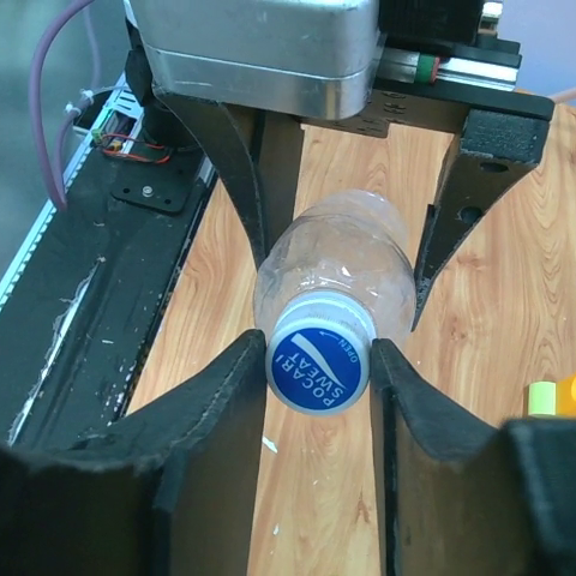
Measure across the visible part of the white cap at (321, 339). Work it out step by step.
Real size ≈ 3.5 cm
Edge pixels: (309, 413), (329, 291)
Apparent size = √((329 - 309)² + (413 - 291)²) = 124 px
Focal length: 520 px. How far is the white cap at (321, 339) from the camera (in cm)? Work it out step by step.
Distance from the camera = focal length × real size / apparent size = 520 × 3.5 / 124 = 14.7 cm
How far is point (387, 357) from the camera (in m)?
0.123
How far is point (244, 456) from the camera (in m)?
0.116
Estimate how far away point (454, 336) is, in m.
0.512
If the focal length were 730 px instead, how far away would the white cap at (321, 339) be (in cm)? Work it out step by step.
Distance from the camera = focal length × real size / apparent size = 730 × 3.5 / 124 = 20.6 cm
